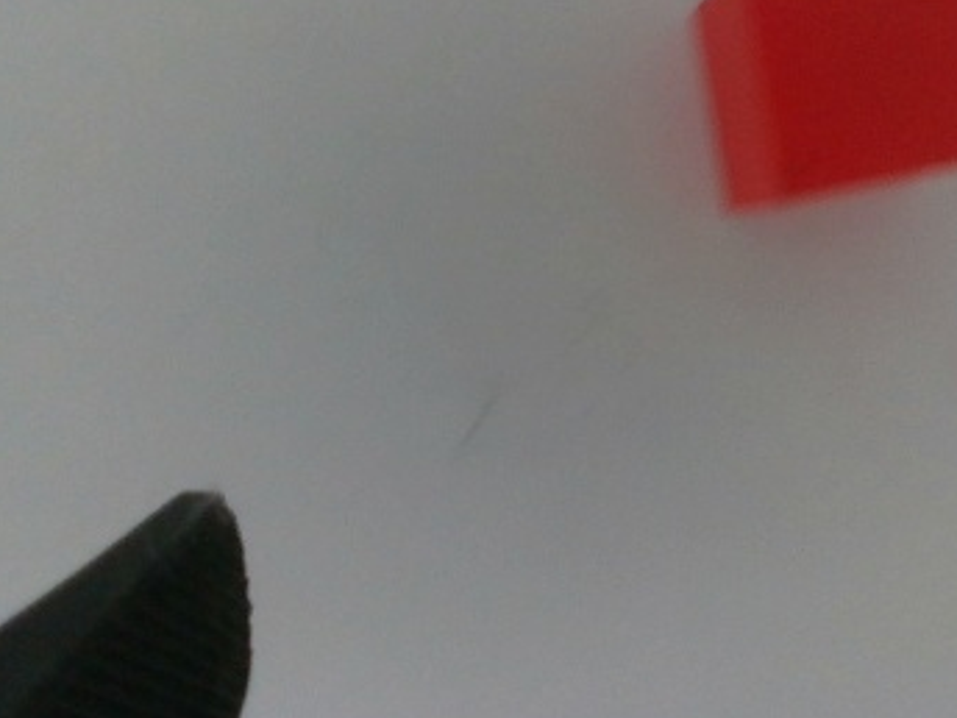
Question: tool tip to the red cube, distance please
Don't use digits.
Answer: Six inches

